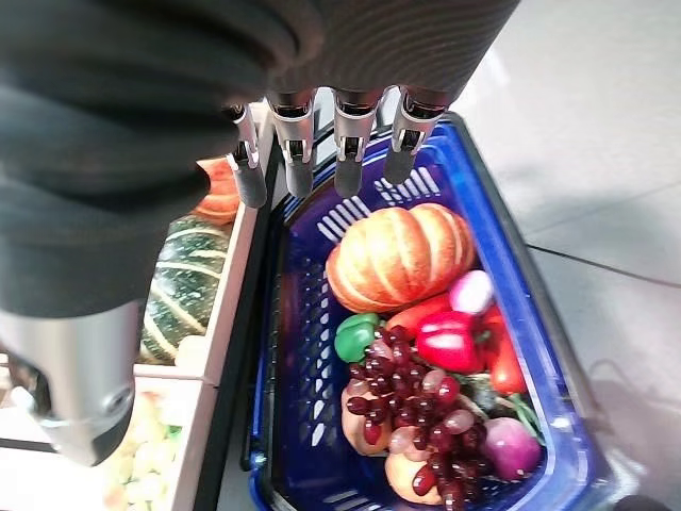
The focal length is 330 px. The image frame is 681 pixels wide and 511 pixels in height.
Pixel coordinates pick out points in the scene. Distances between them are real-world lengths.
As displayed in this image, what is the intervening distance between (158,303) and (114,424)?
0.35 m

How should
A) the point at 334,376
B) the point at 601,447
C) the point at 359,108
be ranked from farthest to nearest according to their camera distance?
the point at 334,376
the point at 601,447
the point at 359,108

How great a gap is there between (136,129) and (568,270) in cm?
71.4

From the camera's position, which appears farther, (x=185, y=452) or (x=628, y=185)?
(x=628, y=185)

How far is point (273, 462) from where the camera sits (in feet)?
1.14

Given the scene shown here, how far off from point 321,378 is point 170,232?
0.920 feet

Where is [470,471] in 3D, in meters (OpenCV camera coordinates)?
(0.140, 0.190, 0.326)

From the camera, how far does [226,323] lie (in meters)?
0.38

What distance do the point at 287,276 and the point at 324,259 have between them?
0.338 ft

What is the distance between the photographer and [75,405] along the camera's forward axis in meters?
0.06

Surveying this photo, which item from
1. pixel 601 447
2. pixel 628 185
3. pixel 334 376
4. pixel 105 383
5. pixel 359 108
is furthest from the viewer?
pixel 628 185

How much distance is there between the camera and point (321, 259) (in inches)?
22.97

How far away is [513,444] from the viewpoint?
368 millimetres

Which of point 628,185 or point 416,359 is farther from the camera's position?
point 628,185

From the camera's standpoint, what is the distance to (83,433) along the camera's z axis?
65mm

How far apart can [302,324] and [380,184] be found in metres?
0.25

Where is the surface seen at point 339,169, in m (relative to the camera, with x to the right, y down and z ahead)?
(0.008, -0.052, 0.170)

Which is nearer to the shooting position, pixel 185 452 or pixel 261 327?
pixel 185 452

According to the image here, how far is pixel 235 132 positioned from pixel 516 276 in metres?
0.27

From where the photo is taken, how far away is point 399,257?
0.44m

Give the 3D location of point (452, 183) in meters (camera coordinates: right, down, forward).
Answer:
(0.139, -0.098, 0.367)

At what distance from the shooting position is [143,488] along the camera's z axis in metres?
0.34

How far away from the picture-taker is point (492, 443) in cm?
36.9
